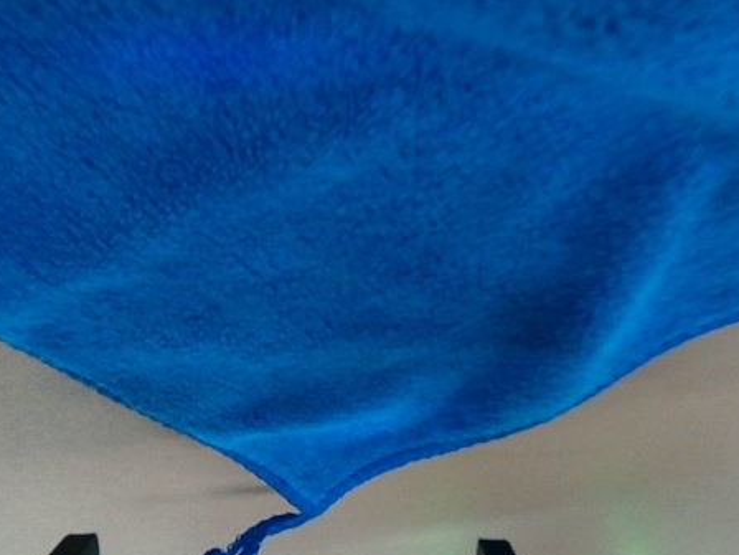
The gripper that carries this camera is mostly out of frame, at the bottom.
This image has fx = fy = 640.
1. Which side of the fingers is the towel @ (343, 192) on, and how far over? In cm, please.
Right by 1.2 centimetres
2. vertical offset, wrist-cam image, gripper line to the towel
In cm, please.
Up by 8.7 centimetres
